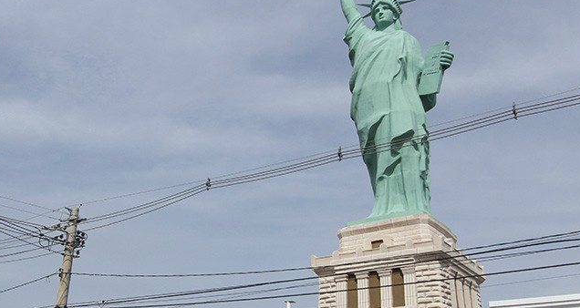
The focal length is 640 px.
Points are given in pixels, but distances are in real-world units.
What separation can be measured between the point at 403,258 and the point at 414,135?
665 cm

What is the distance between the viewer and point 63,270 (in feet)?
69.4

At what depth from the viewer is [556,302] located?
1968 cm

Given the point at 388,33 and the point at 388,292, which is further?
the point at 388,33

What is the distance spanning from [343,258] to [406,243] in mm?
3573

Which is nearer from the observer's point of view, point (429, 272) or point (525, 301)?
point (525, 301)

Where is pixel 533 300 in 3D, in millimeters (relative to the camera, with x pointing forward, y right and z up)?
(20078, 7581, -4576)

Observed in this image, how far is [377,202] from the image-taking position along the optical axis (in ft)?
113

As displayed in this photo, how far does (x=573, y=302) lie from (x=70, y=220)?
1663 centimetres

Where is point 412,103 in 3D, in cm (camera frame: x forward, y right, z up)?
(3435, 654, 269)

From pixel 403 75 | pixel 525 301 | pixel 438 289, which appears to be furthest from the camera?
pixel 403 75

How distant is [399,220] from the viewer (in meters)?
32.3

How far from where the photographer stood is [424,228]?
31688 millimetres

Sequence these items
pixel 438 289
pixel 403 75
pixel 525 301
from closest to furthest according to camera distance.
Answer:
pixel 525 301 → pixel 438 289 → pixel 403 75

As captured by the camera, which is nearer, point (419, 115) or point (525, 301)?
point (525, 301)

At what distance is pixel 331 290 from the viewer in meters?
32.4

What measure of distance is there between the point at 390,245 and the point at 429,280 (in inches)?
153

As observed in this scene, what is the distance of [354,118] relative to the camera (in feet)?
118

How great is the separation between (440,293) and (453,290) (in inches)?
85.7

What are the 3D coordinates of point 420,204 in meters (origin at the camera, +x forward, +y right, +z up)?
(33.15, 6.76, -2.63)

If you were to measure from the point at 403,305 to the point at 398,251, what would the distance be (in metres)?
2.55

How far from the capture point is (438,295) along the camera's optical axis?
29.2 metres

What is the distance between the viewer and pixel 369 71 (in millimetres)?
35439
